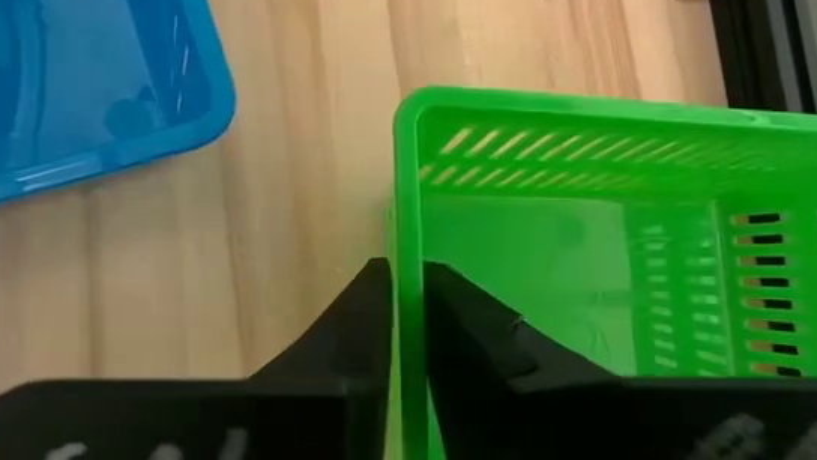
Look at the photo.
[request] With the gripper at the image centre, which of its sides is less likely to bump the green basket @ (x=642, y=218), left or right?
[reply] Left.
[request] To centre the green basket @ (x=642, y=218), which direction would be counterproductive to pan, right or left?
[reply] Left.
